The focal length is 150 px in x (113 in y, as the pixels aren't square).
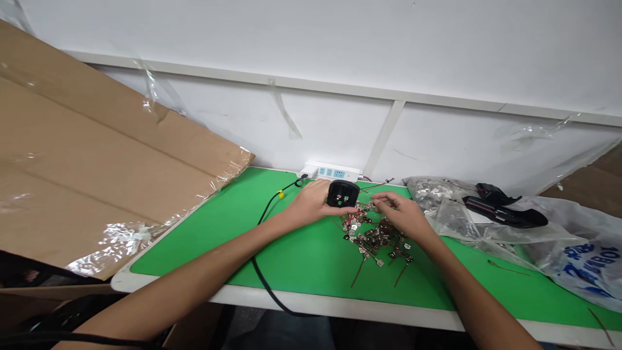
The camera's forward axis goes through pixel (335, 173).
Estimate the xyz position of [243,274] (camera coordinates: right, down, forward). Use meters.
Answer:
(-0.154, 0.223, 0.256)

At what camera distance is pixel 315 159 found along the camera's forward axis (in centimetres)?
50.8

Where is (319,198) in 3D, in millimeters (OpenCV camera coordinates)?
(-28, 60, 283)

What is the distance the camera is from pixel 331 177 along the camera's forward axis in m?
0.504

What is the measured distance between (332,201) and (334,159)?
9.72 inches

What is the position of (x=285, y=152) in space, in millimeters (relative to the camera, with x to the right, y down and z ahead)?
(-163, -94, 507)

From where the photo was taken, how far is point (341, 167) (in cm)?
48.7

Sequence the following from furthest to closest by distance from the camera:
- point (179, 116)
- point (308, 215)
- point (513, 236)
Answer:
point (179, 116)
point (513, 236)
point (308, 215)

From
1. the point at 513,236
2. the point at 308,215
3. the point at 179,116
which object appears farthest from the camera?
the point at 179,116

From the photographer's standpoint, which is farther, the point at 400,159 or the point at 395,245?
the point at 400,159

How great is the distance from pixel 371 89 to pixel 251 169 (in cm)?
45.0

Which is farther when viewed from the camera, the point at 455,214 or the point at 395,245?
the point at 455,214

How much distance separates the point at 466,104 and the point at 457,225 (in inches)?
14.31

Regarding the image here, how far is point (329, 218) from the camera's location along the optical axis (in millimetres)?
368

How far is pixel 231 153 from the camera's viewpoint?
0.410 metres

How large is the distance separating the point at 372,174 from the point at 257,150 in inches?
16.08

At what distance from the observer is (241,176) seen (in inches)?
18.27

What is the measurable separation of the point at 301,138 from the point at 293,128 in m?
0.041

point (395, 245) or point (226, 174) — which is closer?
point (395, 245)

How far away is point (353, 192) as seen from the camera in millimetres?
270

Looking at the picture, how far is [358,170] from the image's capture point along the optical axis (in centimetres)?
48.8

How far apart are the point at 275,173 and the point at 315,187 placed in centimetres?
25.6

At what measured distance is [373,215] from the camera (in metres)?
0.396
